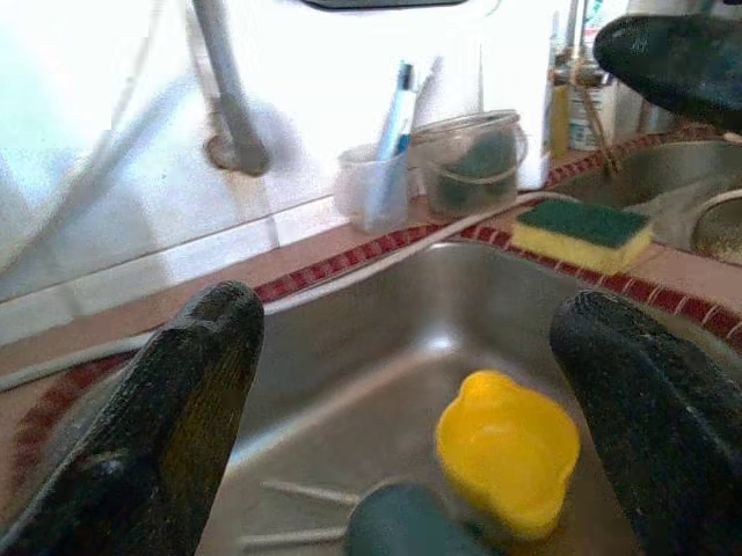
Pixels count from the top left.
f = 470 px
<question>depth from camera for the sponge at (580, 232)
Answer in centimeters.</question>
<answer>About 38.5 centimeters from the camera.</answer>
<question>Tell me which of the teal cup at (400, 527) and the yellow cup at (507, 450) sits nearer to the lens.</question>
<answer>Should be the teal cup.</answer>
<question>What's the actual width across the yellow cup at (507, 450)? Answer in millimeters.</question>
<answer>Close to 107 millimeters.</answer>
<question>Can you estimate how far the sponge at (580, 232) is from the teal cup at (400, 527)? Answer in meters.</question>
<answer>Best guess: 0.264 meters.</answer>
